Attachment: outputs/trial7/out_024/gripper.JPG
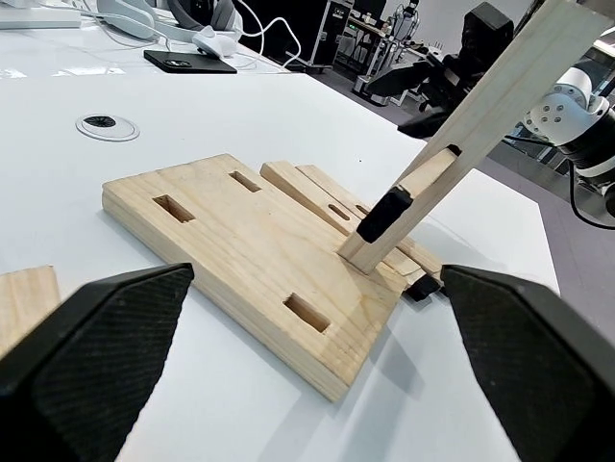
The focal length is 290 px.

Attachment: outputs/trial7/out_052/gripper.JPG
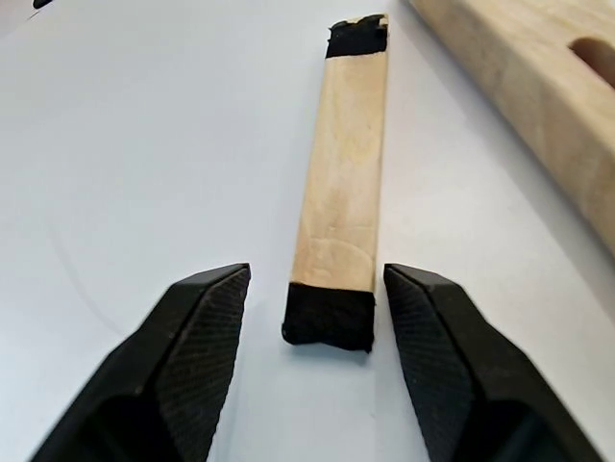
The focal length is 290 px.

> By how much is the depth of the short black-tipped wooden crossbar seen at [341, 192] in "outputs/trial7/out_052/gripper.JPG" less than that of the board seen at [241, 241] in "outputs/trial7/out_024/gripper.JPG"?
13.0cm.
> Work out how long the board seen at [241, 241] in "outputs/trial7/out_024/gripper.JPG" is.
Roughly 23.2cm.
